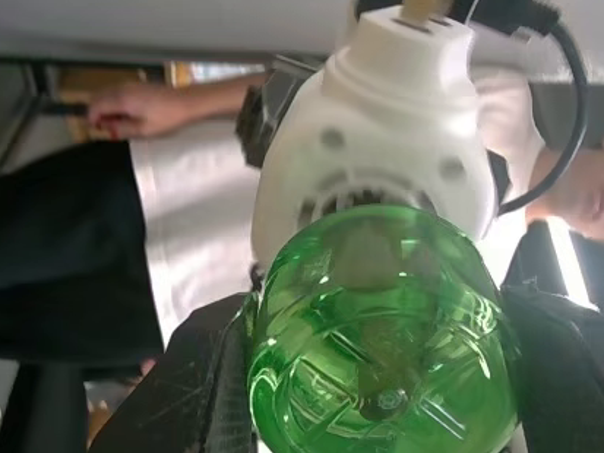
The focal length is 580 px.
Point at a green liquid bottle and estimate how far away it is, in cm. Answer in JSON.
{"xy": [379, 383], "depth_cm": 9.0}
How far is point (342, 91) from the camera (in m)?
0.122
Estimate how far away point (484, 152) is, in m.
0.126
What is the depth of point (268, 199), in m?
0.133
